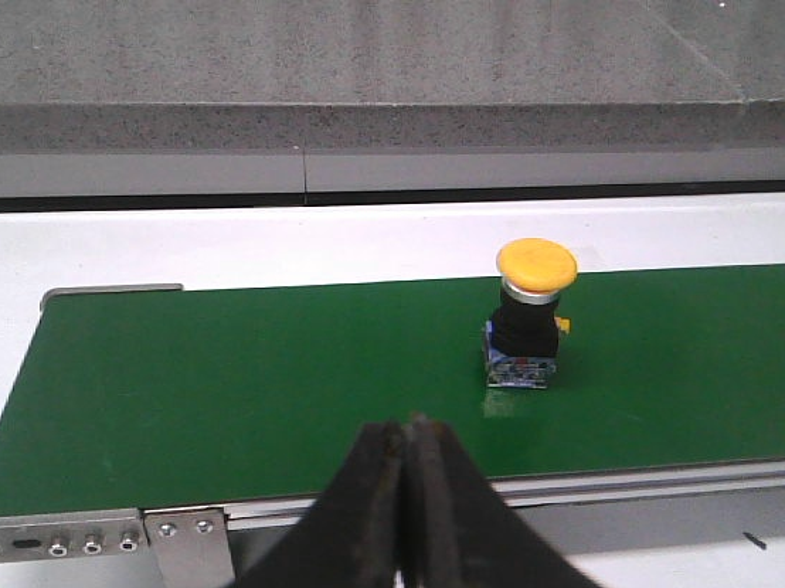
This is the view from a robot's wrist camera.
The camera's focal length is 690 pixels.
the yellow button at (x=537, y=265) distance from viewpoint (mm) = 319
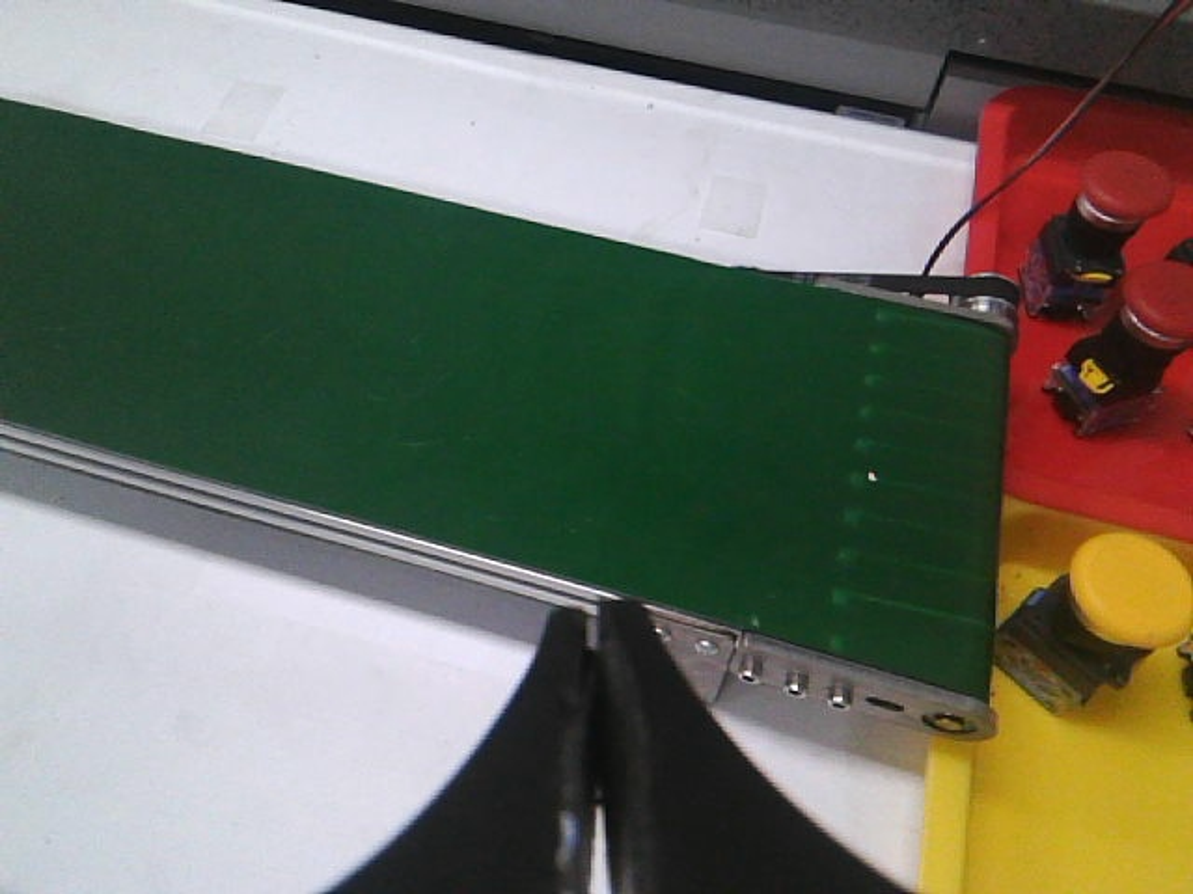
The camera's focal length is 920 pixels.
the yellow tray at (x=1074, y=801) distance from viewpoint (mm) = 328
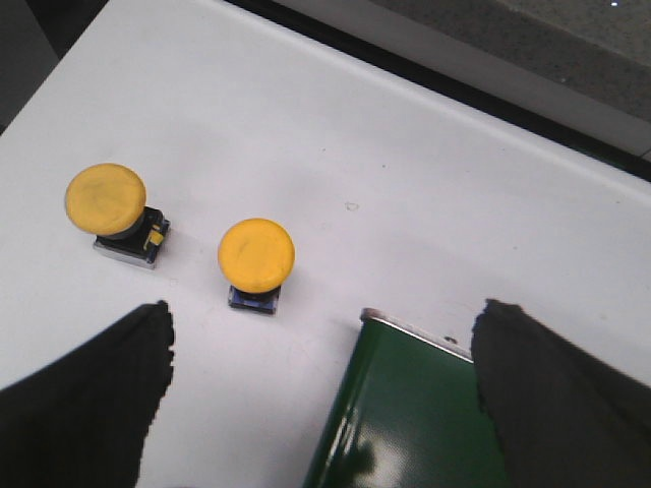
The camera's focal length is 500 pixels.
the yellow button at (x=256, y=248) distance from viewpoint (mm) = 247
